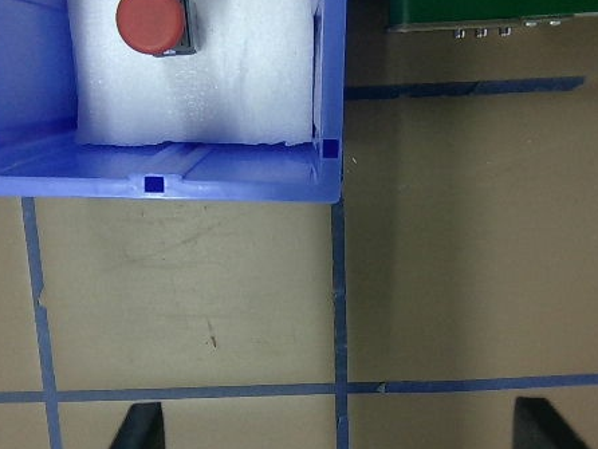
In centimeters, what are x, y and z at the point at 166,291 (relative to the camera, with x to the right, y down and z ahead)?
(-10.6, 5.4, 49.9)

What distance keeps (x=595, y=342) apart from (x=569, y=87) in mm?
206

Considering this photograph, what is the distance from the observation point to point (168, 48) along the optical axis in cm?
34.9

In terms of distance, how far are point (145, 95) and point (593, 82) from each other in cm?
32.7

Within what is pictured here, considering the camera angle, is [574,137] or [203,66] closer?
[203,66]

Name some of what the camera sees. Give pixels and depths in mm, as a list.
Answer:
- red button [150, 20]: 341 mm

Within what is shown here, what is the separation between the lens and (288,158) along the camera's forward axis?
410 mm

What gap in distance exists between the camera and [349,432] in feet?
1.733

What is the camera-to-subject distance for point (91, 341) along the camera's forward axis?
509 mm

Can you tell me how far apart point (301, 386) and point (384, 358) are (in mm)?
72

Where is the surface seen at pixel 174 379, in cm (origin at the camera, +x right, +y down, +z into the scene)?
(-10.2, 12.8, 51.7)

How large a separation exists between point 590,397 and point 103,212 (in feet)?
1.384

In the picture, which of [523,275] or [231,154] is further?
[523,275]

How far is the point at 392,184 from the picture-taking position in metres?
0.478

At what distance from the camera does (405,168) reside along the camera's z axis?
0.475 m

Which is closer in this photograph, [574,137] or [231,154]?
[231,154]

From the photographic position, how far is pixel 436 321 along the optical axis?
0.505 meters

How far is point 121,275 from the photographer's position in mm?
495
